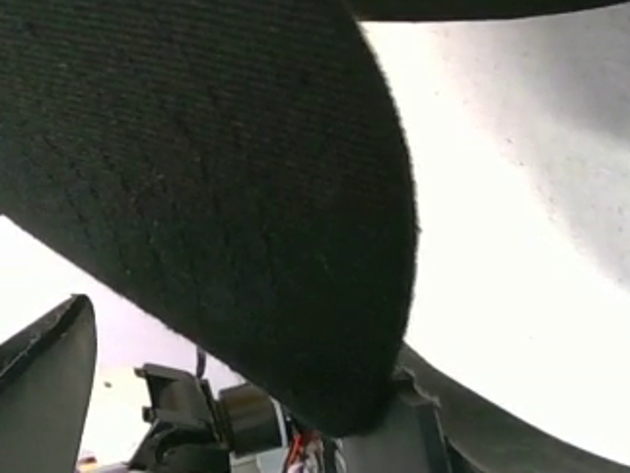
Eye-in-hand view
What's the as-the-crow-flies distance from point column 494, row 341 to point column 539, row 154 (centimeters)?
8.5 cm

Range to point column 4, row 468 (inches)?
3.6 in

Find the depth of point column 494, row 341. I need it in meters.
0.296 m

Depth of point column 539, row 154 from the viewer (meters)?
0.241 m

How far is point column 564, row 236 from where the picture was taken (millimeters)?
238 mm

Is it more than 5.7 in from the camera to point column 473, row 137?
yes

